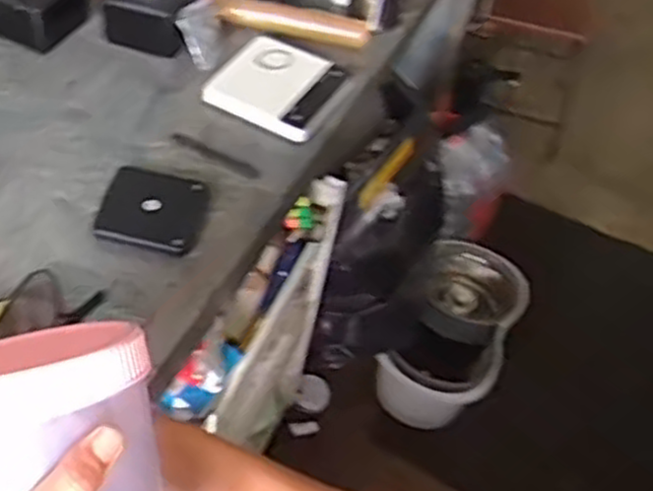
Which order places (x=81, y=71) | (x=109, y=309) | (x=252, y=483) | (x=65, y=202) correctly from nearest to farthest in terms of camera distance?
(x=252, y=483)
(x=109, y=309)
(x=65, y=202)
(x=81, y=71)

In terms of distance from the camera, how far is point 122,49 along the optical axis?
1.187m

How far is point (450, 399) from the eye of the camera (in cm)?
186.0

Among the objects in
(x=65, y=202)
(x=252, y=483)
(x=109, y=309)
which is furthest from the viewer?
(x=65, y=202)

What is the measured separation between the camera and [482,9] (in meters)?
2.399

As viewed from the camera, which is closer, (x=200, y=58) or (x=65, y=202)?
(x=65, y=202)

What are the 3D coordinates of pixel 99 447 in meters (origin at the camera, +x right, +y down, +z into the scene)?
(-0.105, 0.093, 0.350)

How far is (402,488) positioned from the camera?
191.9cm

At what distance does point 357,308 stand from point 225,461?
1.131m

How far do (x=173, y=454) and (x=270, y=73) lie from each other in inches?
28.41

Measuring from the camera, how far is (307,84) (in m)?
1.133

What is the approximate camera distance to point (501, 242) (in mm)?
2687

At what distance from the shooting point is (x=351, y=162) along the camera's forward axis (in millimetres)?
1660

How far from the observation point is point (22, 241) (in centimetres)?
90.4

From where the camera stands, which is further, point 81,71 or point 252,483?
point 81,71

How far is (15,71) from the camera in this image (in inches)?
43.39

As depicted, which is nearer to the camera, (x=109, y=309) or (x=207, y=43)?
(x=109, y=309)

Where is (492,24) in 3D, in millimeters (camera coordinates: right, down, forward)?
(480, -676, 2503)

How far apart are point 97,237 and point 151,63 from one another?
370 mm

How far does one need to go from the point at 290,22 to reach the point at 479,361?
104.3cm

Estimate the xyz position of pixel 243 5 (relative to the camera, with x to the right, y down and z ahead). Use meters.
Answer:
(-0.132, -0.375, 1.201)

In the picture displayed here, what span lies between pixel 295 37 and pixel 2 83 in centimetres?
45.9

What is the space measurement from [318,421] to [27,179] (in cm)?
120.1
